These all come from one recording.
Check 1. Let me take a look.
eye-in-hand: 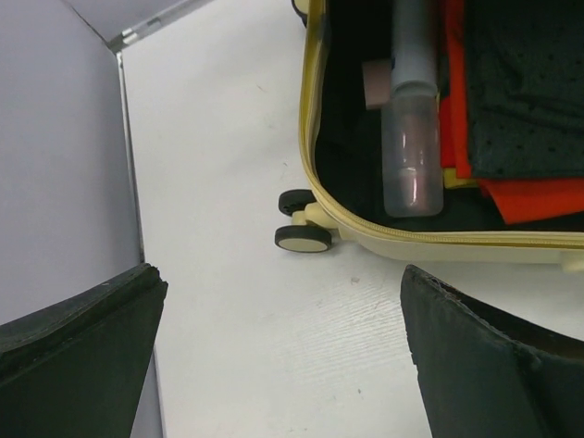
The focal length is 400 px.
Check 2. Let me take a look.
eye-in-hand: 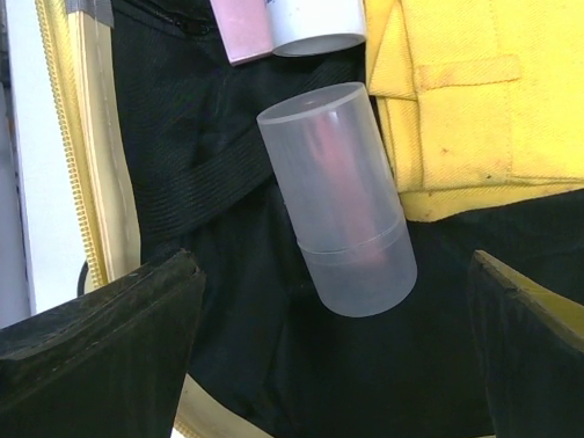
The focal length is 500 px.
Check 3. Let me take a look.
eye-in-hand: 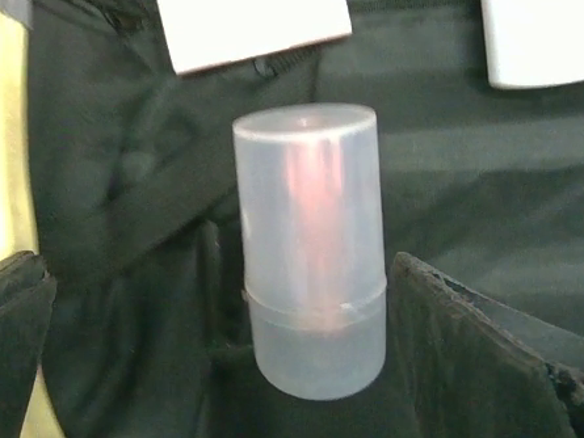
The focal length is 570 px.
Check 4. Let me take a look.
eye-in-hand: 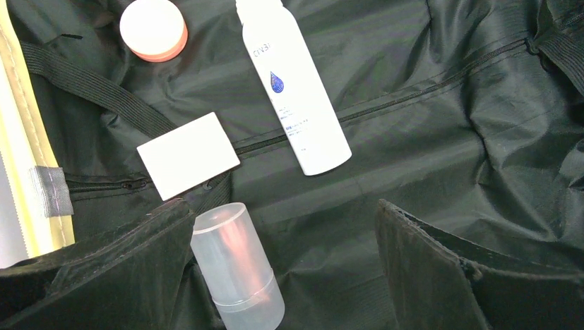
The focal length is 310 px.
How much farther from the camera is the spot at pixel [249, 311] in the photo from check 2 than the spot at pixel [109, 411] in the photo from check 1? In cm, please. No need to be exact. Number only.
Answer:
11
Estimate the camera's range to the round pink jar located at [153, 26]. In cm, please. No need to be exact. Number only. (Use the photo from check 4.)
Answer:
27
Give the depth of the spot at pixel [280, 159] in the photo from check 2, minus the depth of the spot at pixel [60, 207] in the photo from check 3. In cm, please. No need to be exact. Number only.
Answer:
3
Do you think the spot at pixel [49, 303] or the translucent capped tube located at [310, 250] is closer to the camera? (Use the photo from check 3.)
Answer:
spot at pixel [49, 303]
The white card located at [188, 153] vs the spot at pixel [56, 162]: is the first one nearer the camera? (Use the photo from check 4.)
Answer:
No.
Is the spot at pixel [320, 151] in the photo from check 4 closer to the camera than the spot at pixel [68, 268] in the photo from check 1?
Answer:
Yes.
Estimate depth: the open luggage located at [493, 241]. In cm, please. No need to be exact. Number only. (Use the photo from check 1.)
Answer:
25
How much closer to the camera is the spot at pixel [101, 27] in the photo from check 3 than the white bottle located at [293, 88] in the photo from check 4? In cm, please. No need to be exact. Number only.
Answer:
3
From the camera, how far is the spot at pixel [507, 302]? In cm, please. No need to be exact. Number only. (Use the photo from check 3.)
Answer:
24
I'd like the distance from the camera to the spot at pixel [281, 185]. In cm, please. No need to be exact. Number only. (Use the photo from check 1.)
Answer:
44
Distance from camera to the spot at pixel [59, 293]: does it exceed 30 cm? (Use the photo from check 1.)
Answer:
Yes.
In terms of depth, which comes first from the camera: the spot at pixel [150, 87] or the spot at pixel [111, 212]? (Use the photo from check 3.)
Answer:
spot at pixel [111, 212]
